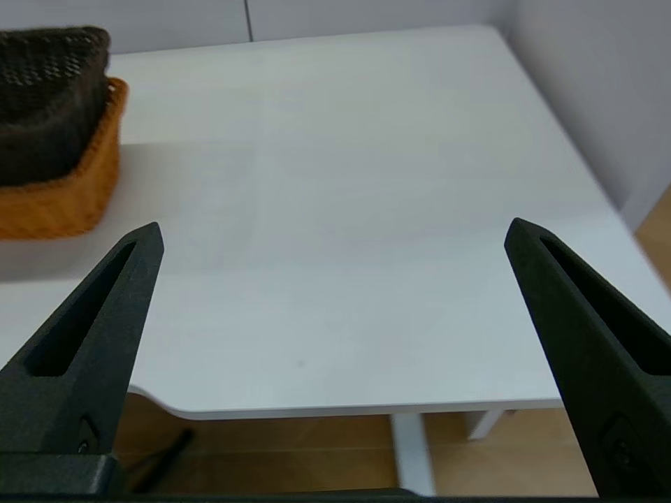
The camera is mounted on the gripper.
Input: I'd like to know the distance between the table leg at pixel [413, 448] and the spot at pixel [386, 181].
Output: approx. 24.7 inches
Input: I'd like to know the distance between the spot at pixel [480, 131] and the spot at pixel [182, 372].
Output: approx. 15.8 inches
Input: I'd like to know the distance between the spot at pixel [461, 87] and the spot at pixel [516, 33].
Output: approx. 6.9 inches
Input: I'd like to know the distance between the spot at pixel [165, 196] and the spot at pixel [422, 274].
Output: approx. 10.8 inches
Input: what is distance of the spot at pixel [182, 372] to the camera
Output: approx. 13.1 inches
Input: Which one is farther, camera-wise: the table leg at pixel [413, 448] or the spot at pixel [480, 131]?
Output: the table leg at pixel [413, 448]
